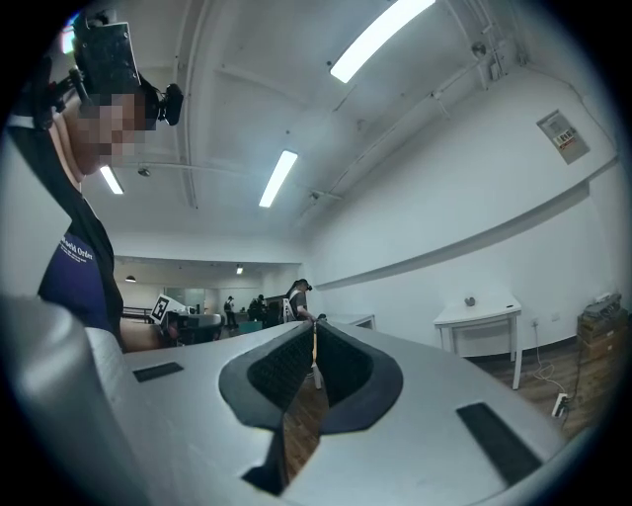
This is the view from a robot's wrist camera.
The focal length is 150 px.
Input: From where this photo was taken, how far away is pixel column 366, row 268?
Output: 266.9 cm
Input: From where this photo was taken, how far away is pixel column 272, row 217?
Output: 428.7 cm
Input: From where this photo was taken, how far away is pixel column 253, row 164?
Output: 248.9 cm
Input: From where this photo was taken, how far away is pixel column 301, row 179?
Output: 298.5 cm
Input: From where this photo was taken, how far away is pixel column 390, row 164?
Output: 224.1 cm
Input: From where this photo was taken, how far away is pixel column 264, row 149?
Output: 222.8 cm
